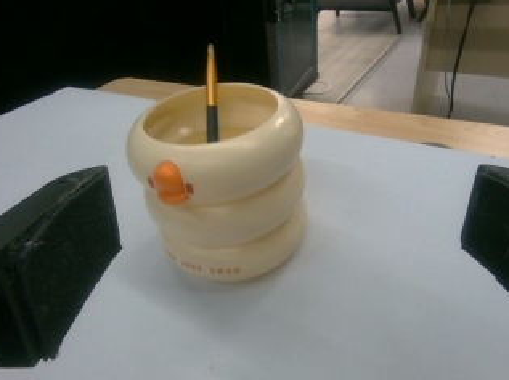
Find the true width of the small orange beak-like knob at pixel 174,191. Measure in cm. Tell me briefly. Best guess: 2.1 centimeters.
